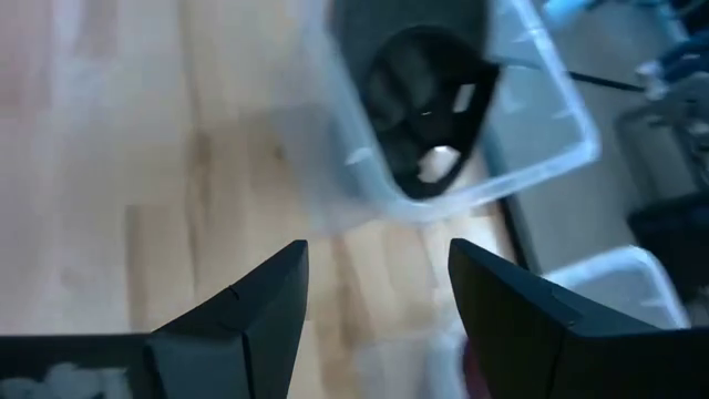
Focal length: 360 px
Assess if the surface at column 489, row 354 is at a larger distance from the camera than the black hat near column 431, row 100. Reply YES or NO.
Answer: NO.
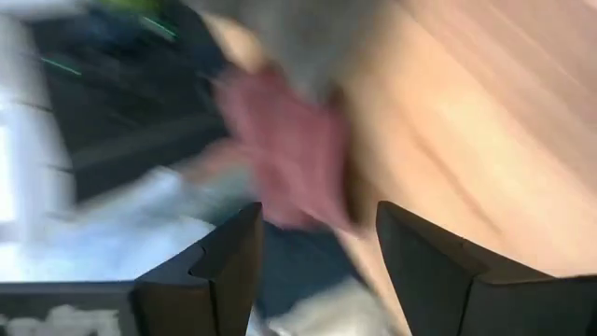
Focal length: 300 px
Assess if the surface at column 567, row 18 is at a larger distance from the camera than the surface at column 489, row 91. Reply YES or NO.
Answer: NO.
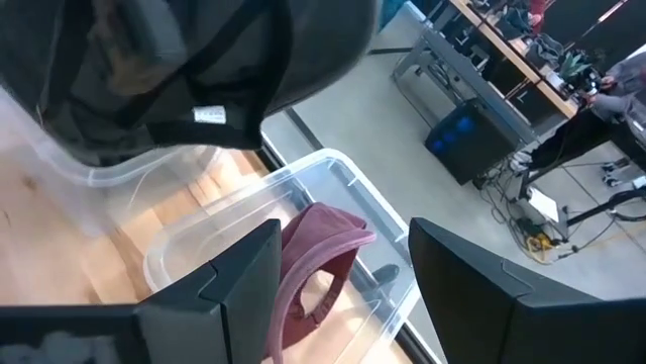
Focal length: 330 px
Assess if the surface at column 445, row 104 is at a larger distance from the camera than the surface at column 115, row 230. Reply YES or NO.
Answer: YES.
